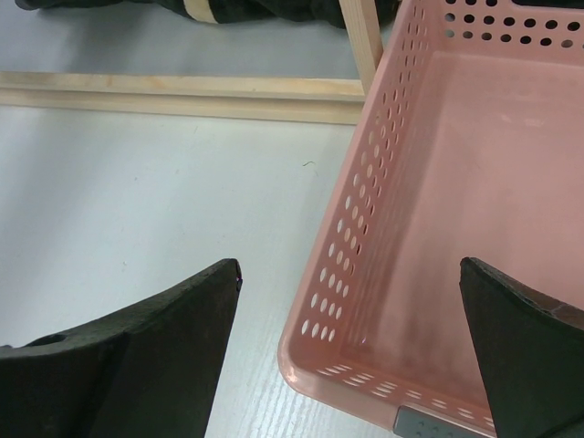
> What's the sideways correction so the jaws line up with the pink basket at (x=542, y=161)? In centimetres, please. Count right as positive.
14.2
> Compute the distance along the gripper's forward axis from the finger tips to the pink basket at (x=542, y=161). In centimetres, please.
13.4
